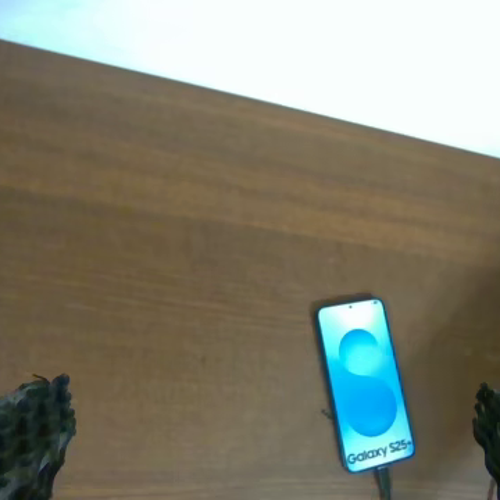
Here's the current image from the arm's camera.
<question>What depth does the camera see the phone at pixel (375, 439) at (centimeters)? Roughly is fine. Format: JSON</question>
<answer>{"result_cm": 43}</answer>
